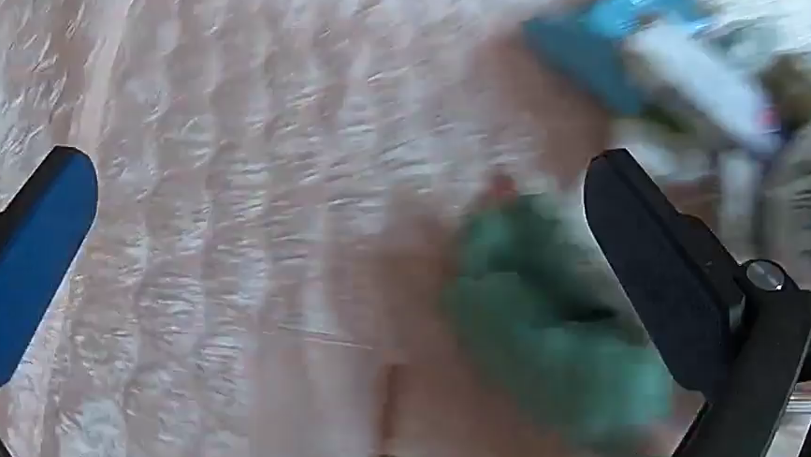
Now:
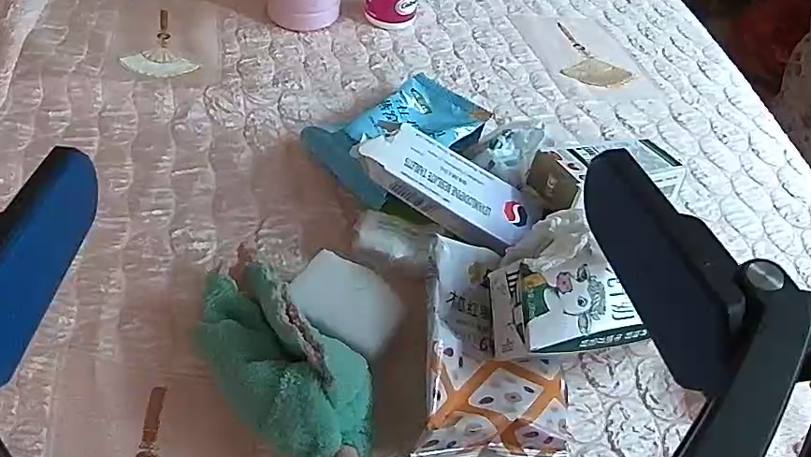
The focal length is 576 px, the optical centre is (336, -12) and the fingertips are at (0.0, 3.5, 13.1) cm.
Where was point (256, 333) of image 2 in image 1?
[537, 288]
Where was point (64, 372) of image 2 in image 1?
[258, 356]
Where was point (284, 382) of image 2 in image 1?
[586, 349]
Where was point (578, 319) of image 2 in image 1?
out of view
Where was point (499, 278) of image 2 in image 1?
[782, 198]
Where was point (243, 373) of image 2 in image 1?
[527, 342]
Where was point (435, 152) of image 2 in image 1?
[692, 50]
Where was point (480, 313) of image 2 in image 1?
[752, 238]
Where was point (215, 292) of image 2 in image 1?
[478, 235]
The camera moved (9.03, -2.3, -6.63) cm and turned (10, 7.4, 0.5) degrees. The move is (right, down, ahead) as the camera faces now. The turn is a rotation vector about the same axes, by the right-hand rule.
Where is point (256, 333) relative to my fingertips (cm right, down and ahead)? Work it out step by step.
Same point in image 1: (537, 288)
Lens distortion: too large to triangulate
Depth: about 23.9 cm
Right of the camera: about -3.9 cm
Down from the camera: about 16.6 cm
From the fingertips = (right, down, depth) - fingertips = (-3.9, 16.6, 23.9) - (0.0, 3.5, 13.1) = (-3.9, 13.1, 10.8) cm
Is that point where the fingertips would close? no
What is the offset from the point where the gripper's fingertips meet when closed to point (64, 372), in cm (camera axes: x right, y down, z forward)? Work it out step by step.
Same point in image 1: (258, 356)
Lens distortion: too large to triangulate
Depth: about 22.5 cm
Right of the camera: about -14.2 cm
Down from the camera: about 19.9 cm
From the fingertips = (right, down, depth) - fingertips = (-14.2, 19.9, 22.5) - (0.0, 3.5, 13.1) = (-14.2, 16.4, 9.4) cm
Is that point where the fingertips would close? no
